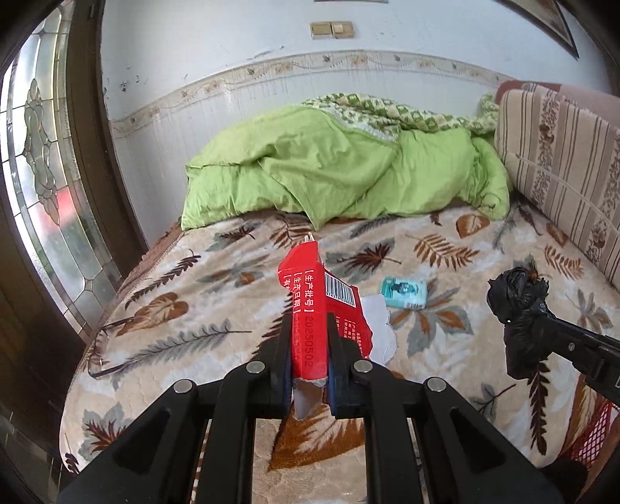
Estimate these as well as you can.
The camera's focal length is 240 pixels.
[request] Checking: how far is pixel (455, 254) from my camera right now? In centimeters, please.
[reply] 43.8
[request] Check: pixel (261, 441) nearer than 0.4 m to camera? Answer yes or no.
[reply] yes
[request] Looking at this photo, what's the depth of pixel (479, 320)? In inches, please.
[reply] 11.3
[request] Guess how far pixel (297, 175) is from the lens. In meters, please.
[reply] 0.576
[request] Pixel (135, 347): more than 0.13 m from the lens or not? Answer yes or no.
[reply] yes
